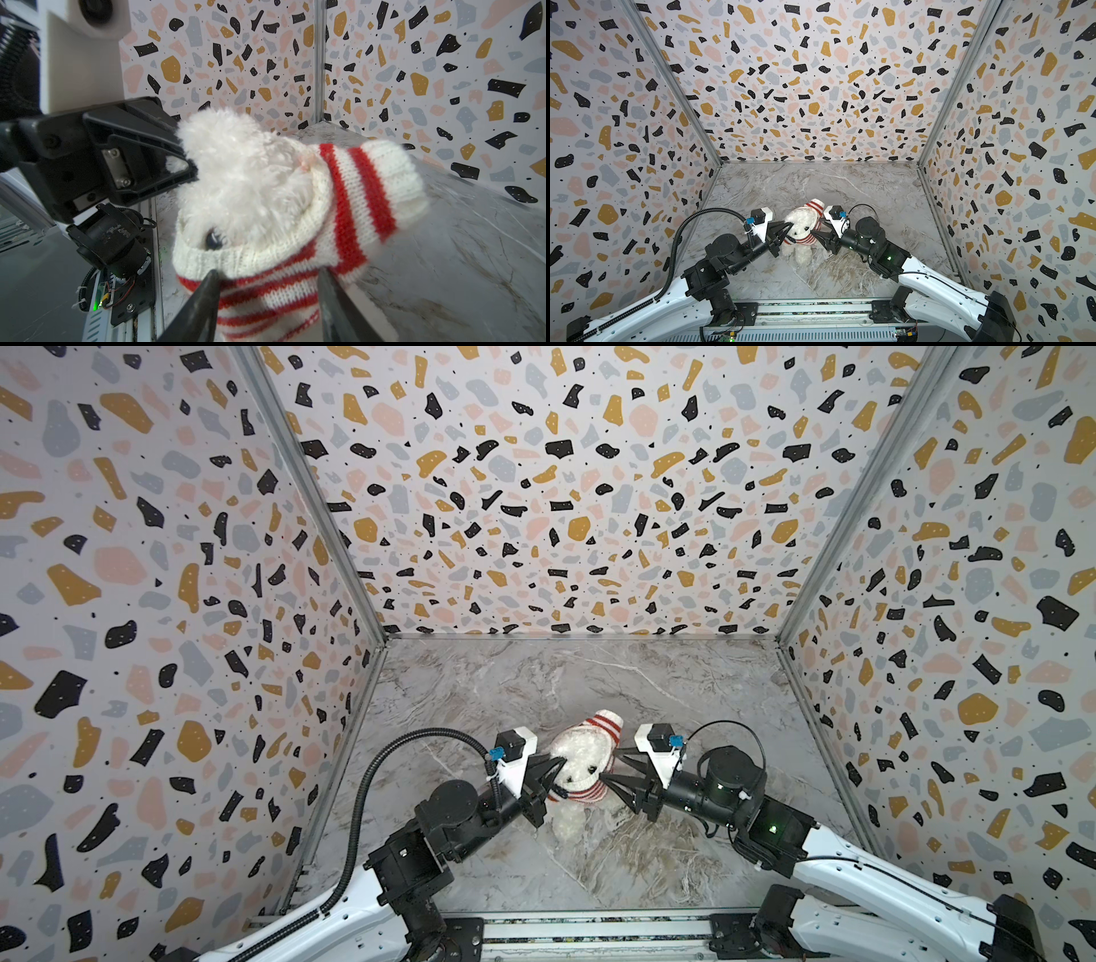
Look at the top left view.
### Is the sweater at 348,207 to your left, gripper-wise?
no

